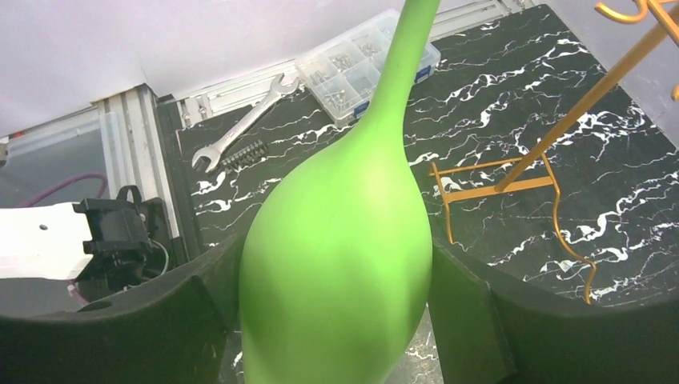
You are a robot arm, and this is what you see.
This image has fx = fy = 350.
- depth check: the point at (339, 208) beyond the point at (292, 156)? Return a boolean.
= False
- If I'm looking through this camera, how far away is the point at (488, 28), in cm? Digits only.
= 61.9
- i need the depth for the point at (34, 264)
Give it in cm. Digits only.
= 31.0
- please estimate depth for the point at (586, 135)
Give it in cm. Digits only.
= 52.9
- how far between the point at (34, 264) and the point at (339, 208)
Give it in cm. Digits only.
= 35.3
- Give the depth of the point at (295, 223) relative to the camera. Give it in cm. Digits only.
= 10.1
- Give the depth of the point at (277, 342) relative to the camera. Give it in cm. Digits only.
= 10.7
